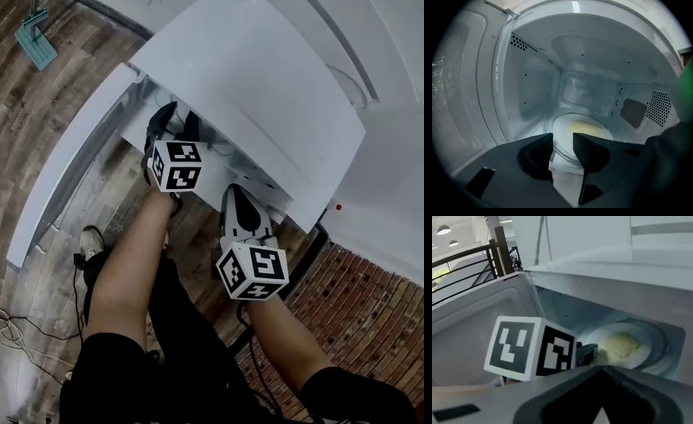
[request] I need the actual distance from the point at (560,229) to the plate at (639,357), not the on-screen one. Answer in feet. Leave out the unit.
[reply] 2.3
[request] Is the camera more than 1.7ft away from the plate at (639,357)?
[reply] no
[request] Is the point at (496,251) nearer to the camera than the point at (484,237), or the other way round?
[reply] point at (496,251)
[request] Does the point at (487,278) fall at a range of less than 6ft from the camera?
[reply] no
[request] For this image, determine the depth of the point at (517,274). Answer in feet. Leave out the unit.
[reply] 0.9
